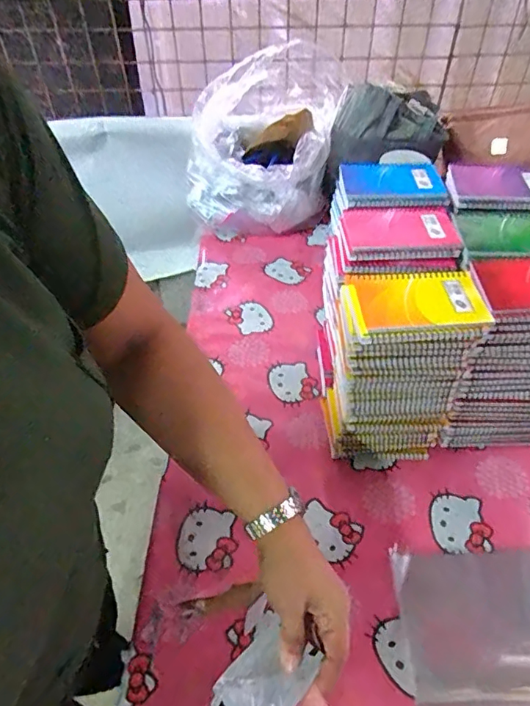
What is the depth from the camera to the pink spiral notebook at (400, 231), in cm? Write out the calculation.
Edges: (340, 235), (457, 230)
Real span parallel to the image plane ≈ 14.5 cm
Apparent span = √((457 − 340)² + (235 − 230)²) = 117 px
Focal length ≈ 510 px
Depth = focal length × real span / apparent span = 510 × 14.5 / 117 = 63.2 cm
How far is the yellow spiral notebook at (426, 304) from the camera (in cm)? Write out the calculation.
Edges: (347, 308), (481, 295)
Real span parallel to the image plane ≈ 14.5 cm
Apparent span = √((481 − 347)² + (308 − 295)²) = 135 px
Depth = focal length × real span / apparent span = 510 × 14.5 / 135 = 54.8 cm
